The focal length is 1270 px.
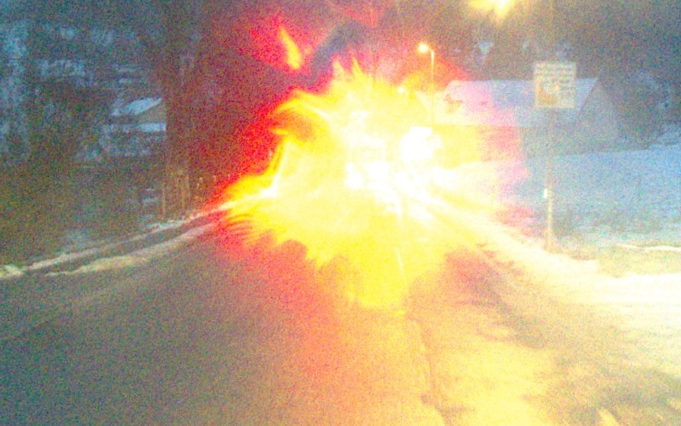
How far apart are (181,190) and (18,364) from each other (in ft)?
118

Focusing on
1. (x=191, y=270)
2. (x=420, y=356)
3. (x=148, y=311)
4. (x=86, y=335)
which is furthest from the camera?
(x=191, y=270)

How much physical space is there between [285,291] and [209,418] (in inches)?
298

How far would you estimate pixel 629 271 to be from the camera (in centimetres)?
1496

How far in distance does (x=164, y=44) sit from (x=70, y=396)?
3890 centimetres

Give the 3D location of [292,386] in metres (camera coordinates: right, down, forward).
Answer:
(-0.32, 1.10, 8.53)

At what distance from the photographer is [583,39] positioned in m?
20.4

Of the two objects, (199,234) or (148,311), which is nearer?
(148,311)

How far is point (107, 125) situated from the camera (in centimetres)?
3036

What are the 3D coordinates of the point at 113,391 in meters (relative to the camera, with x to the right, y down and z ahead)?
(-1.51, 1.13, 8.58)

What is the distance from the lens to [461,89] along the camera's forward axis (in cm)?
7189

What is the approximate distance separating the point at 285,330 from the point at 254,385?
9.36 feet

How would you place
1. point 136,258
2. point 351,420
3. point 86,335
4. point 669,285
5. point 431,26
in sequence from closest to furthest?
point 351,420
point 86,335
point 669,285
point 136,258
point 431,26

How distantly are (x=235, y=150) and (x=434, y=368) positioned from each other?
51165 mm

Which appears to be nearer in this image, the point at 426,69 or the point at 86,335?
the point at 86,335

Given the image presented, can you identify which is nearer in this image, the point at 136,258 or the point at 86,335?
the point at 86,335

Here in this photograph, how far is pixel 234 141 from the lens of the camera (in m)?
59.6

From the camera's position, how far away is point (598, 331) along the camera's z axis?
11482mm

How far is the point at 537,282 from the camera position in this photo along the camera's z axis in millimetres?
15921

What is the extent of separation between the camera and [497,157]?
71.8 m

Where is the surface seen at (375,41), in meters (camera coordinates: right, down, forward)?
(2.00, -9.28, 71.85)

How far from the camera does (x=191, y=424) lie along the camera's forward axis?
7.38 meters

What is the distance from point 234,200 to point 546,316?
150ft
